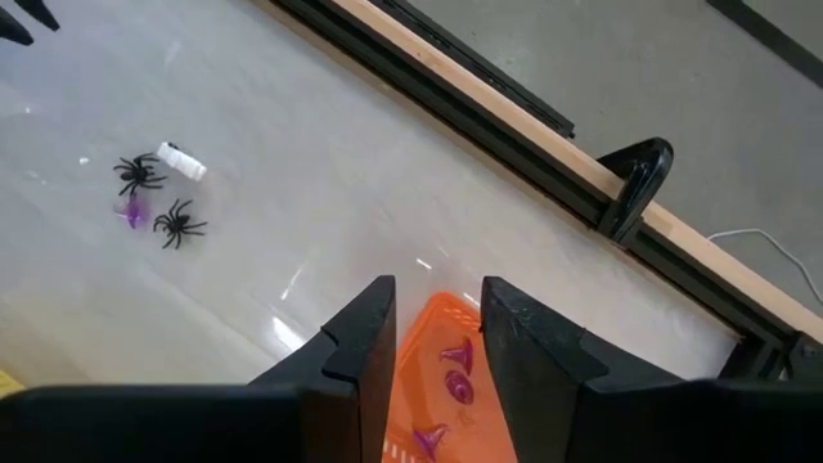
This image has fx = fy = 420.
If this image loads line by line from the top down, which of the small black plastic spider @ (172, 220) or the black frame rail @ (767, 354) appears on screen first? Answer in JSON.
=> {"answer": "the small black plastic spider"}
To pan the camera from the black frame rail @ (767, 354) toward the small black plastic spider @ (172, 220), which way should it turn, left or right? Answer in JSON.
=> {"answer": "left"}
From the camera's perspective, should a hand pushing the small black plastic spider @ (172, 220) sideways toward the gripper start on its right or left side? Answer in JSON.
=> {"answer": "left"}
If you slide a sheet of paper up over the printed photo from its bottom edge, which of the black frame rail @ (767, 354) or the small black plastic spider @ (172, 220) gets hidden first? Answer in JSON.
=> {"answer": "the black frame rail"}
